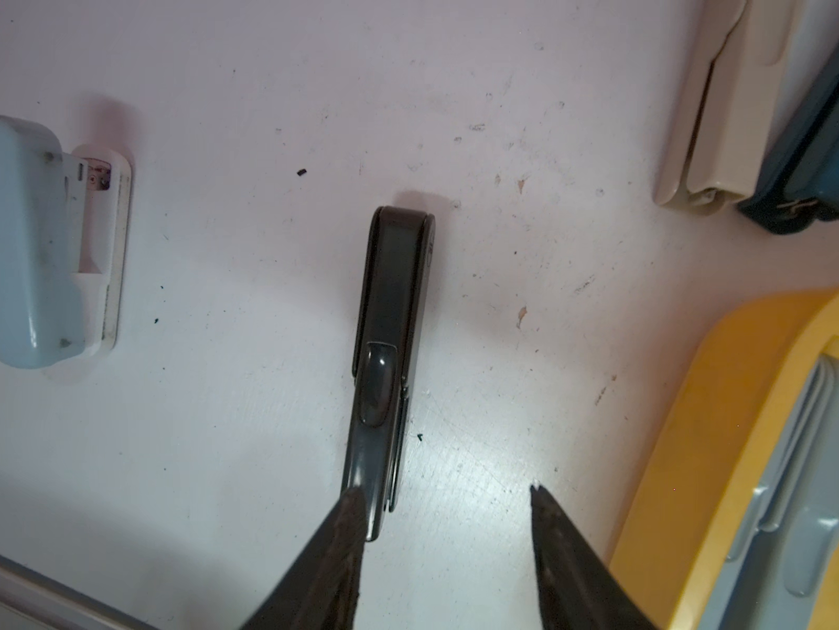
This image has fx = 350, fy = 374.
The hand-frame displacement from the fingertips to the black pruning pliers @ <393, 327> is 1 inch to the left, 0 inches up and 3 inches forward.
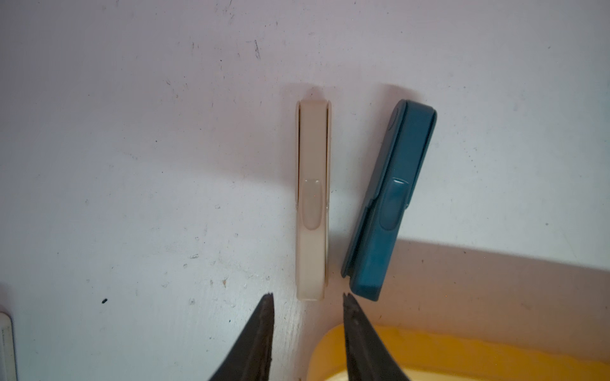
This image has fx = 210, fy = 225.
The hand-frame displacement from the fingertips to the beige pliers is 0 inches to the right, 0 inches up and 3 inches forward.
